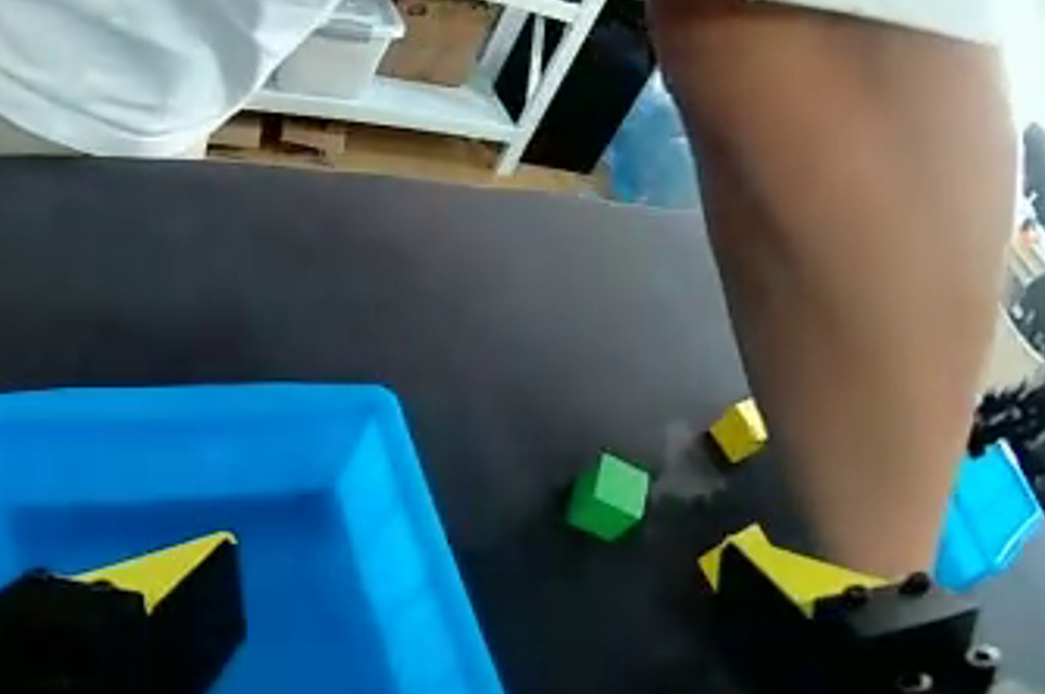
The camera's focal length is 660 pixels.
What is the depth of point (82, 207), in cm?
33.0
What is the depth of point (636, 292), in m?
0.499
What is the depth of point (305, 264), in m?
0.377
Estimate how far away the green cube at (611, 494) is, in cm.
34.7
